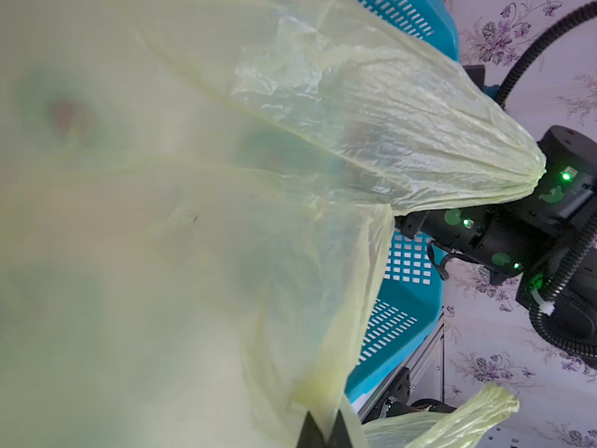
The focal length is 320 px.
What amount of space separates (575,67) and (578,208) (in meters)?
0.486

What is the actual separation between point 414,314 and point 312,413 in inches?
14.35

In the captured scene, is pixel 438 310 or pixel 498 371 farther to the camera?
pixel 498 371

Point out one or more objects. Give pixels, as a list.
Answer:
- bag (219,255)

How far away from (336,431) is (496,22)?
2.389ft

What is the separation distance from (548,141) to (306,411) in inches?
8.49

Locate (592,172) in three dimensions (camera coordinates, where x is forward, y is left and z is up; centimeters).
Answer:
(18.9, -18.4, 3.0)

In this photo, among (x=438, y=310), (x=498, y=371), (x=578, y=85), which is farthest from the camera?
(x=498, y=371)

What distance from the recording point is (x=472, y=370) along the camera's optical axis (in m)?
0.759

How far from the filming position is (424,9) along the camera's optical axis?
333 millimetres

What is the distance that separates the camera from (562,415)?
642 millimetres

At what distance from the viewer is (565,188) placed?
0.194 meters

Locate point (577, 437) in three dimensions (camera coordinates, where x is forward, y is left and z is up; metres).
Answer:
(0.630, -0.602, -0.430)

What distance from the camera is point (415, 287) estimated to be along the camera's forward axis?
435mm

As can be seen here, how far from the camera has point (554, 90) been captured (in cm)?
54.5

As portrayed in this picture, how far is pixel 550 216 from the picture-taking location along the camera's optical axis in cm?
20.5

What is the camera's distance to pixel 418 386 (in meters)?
0.679

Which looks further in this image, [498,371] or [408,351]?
[498,371]
